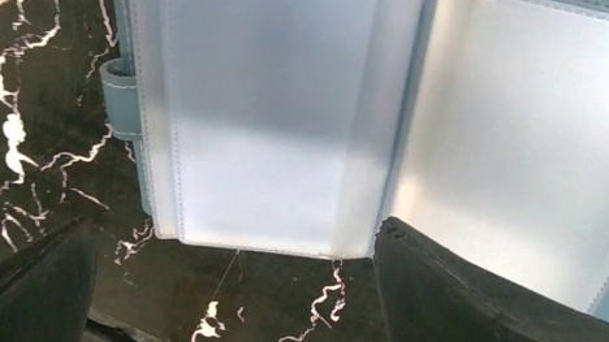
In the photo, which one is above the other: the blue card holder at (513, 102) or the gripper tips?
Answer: In the photo, the blue card holder at (513, 102) is above the gripper tips.
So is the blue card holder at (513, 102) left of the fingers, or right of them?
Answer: Right for the blue card holder at (513, 102).
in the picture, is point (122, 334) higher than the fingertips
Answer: No.
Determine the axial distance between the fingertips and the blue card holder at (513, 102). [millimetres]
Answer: It's 14 mm.
